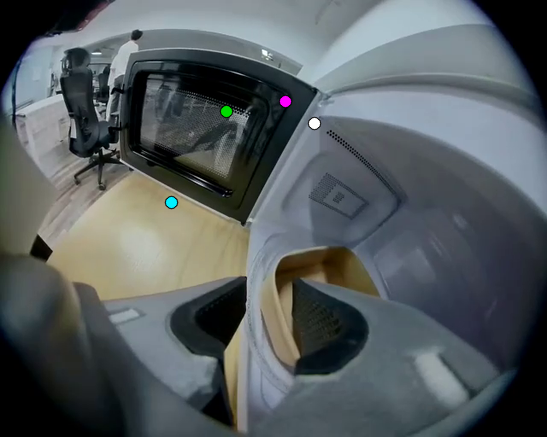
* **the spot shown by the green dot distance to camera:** 0.150 m
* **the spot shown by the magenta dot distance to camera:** 0.128 m
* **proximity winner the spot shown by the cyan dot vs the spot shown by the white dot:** The spot shown by the white dot
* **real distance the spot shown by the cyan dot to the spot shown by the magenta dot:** 0.256 m
